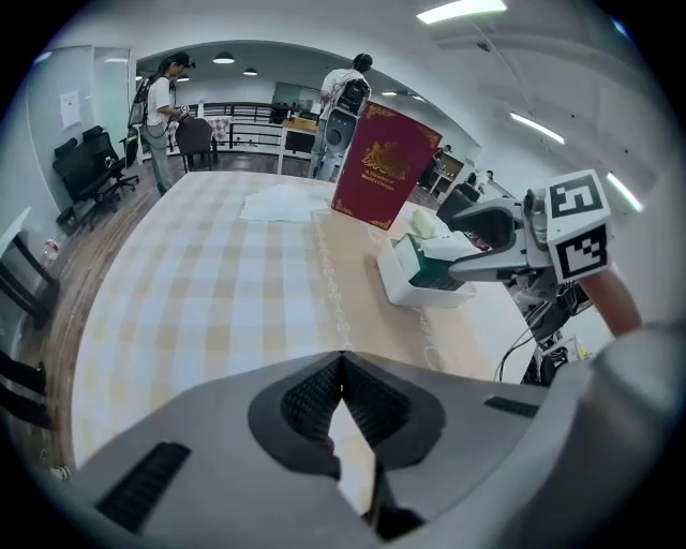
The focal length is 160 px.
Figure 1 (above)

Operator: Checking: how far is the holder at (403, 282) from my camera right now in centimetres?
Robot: 25.0 centimetres
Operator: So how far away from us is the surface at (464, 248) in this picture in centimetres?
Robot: 25.8 centimetres
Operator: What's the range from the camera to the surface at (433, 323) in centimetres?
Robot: 28.3 centimetres
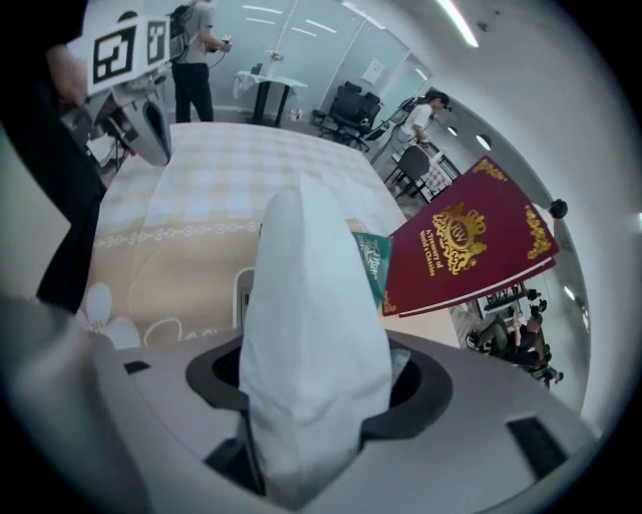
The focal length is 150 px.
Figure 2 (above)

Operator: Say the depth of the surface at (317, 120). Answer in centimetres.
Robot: 245.1 centimetres
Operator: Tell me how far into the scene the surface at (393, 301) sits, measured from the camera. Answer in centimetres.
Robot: 24.6 centimetres
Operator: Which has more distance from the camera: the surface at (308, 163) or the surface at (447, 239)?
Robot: the surface at (308, 163)
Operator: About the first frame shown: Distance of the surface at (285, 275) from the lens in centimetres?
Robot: 25.0 centimetres
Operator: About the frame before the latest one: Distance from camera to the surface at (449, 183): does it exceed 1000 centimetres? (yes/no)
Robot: no
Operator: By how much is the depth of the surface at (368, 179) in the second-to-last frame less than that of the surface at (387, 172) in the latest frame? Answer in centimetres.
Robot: 223.7 centimetres
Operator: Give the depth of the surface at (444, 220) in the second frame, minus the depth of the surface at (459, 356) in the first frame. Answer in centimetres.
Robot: -6.0 centimetres
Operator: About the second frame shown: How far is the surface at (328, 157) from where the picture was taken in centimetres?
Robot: 45.5 centimetres
